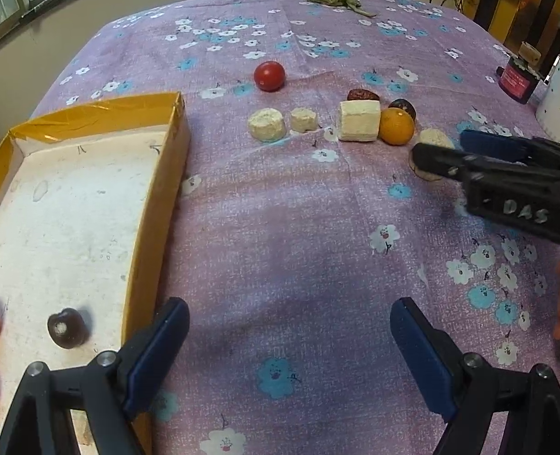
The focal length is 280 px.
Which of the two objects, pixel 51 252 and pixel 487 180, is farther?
pixel 51 252

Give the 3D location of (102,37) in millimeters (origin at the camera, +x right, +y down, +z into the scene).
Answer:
(-362, -377, 385)

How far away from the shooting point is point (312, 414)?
128mm

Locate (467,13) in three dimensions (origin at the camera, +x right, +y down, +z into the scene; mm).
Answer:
(961, -1110, 889)

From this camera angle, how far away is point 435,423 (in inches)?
4.63

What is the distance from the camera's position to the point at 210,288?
165 millimetres

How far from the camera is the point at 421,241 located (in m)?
0.174

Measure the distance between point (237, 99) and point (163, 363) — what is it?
23.7 cm

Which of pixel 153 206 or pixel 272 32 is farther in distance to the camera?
pixel 272 32

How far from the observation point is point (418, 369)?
0.082 m

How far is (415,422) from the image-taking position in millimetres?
120

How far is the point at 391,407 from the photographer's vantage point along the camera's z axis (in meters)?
0.126

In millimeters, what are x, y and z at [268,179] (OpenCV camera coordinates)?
(-9, -34, 200)

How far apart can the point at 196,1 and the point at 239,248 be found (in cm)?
56.8

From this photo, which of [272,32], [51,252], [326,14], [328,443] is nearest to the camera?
[328,443]

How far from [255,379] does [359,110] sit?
0.196 metres

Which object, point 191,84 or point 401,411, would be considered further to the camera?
point 191,84

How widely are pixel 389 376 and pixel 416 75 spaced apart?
319mm

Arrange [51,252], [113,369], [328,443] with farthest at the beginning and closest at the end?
[51,252], [328,443], [113,369]

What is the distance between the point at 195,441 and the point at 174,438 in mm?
13

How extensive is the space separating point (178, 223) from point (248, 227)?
0.050m

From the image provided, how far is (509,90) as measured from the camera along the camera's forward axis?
274 mm

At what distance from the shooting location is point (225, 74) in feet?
0.900
